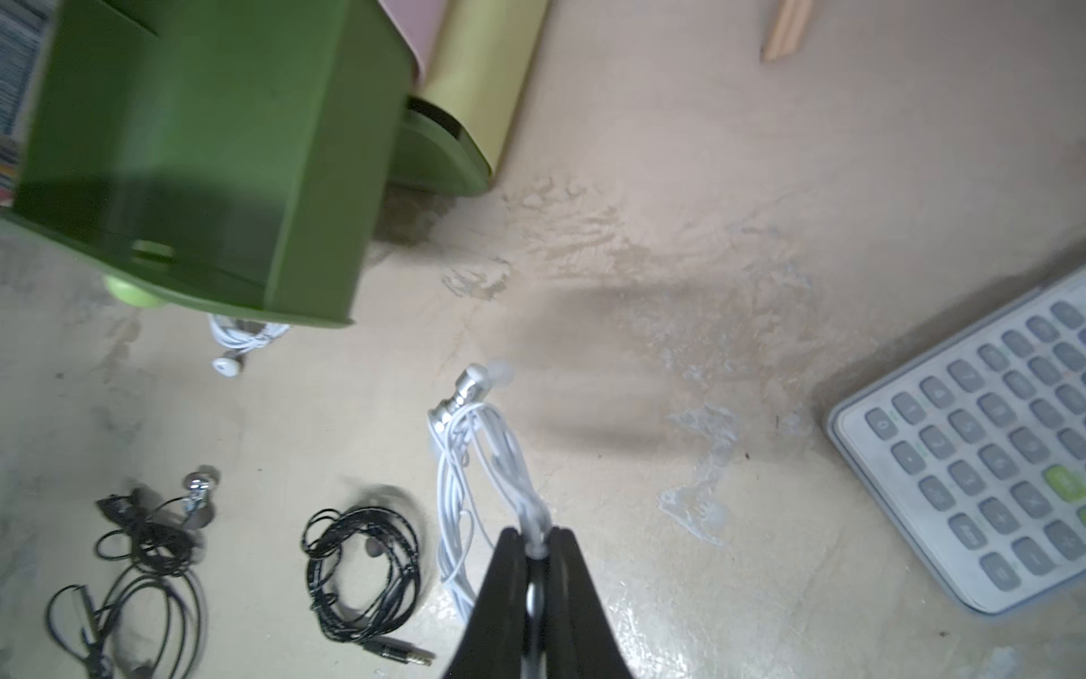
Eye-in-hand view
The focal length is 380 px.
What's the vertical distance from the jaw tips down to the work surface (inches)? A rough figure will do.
I'd estimate 4 inches.
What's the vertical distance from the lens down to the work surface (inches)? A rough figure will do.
It's 8 inches up.
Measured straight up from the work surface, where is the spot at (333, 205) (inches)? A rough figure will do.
Its height is 4 inches.
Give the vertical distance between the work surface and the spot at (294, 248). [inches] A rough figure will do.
Its height is 5 inches.
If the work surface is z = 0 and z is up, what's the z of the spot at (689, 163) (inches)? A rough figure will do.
It's 0 inches up.
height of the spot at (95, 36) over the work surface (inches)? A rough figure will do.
It's 5 inches up.
